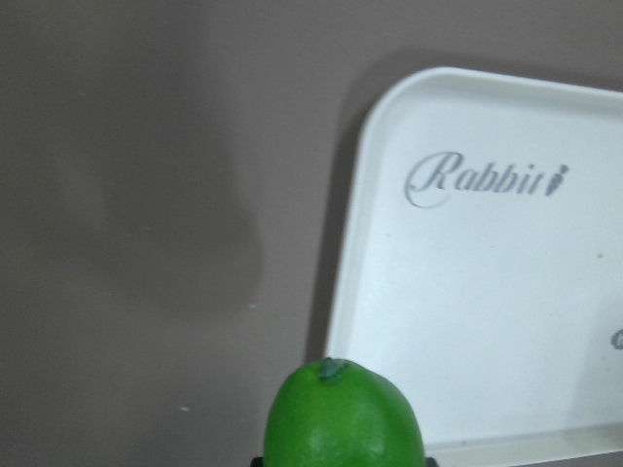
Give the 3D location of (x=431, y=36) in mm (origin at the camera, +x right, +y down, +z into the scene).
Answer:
(50, -84, 190)

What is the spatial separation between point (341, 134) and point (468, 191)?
0.231ft

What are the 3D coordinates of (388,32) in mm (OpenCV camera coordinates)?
(31, -83, 185)

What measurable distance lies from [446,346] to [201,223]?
0.483 ft

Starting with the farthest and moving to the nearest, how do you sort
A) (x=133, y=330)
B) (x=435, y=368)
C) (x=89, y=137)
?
(x=435, y=368)
(x=133, y=330)
(x=89, y=137)

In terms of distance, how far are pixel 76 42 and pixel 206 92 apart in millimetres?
47

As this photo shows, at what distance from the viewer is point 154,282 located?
196 mm

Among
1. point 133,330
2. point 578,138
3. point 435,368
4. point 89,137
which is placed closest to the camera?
point 89,137

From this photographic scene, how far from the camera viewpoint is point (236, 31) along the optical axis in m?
0.171

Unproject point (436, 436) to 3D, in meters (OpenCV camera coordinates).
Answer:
(0.074, 0.118, 0.268)

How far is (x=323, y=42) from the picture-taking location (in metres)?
0.180

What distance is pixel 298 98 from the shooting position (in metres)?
0.185

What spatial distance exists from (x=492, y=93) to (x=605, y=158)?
0.080m

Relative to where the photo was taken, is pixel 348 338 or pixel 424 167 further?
pixel 348 338

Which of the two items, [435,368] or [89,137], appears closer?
[89,137]

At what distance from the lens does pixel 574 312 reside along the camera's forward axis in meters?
0.262

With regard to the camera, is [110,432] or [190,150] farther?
[110,432]

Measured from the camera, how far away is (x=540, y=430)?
0.289 m

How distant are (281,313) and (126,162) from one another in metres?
0.096

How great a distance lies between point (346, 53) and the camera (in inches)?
7.21

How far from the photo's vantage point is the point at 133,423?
217 millimetres

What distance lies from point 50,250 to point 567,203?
0.244 meters

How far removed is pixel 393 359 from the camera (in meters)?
0.241
